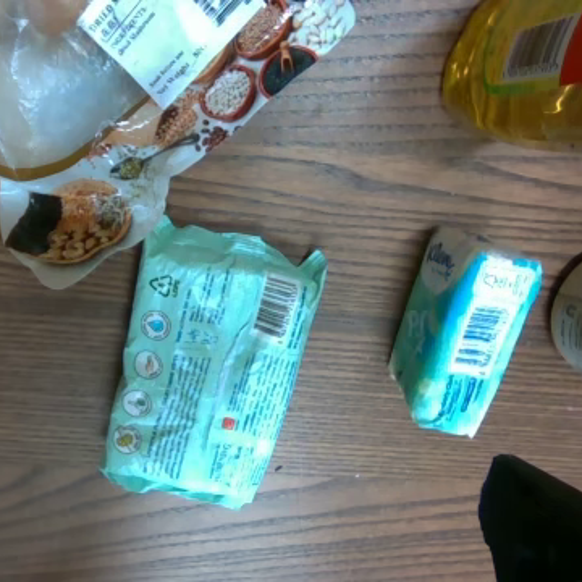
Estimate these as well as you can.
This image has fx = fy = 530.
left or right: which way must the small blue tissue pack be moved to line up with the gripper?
left

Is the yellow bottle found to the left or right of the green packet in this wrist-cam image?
right

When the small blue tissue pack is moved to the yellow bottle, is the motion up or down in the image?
up

